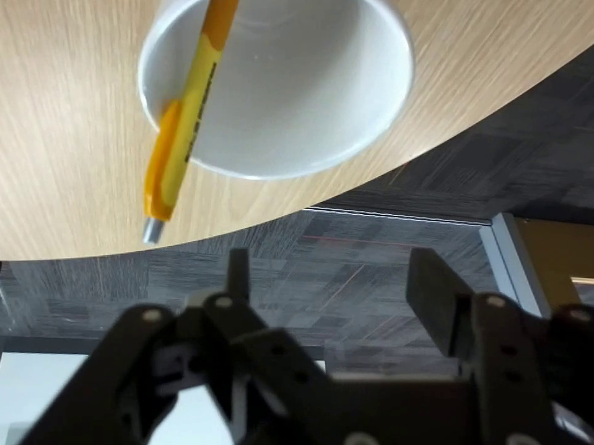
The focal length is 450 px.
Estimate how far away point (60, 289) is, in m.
2.32
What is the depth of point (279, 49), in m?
0.24
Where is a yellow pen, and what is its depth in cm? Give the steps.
Position in the image: (195, 105)
Endpoints: (164, 112), (199, 123)
Size in pixels = sqrt((199 - 164)^2 + (123 - 112)^2) = 37 px
True size ≈ 1.3 cm
Distance = focal length * true size / size in pixels = 450 * 1.3 / 37 = 15.8 cm
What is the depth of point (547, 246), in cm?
167.3
